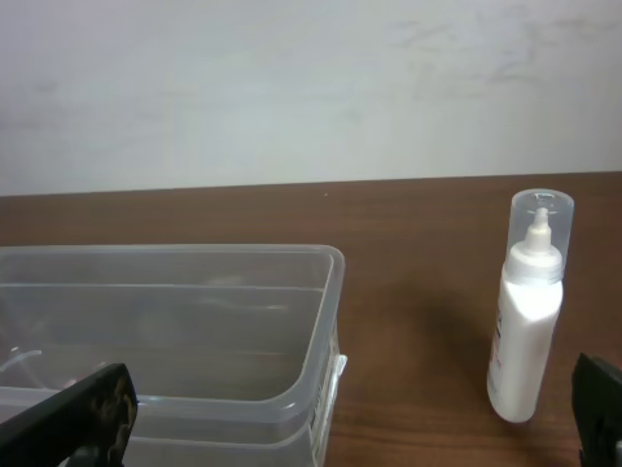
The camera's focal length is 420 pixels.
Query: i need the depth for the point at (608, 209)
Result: Approximately 47.1 cm.
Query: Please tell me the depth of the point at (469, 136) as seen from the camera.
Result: The camera is 56.9 cm from the point at (469, 136).
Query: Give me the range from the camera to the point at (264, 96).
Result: Depth: 59.3 cm.
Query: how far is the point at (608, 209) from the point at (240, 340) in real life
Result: 44.2 cm or so.
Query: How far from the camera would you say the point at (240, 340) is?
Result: It's about 33.4 cm away.
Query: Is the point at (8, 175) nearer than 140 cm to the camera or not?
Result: Yes.
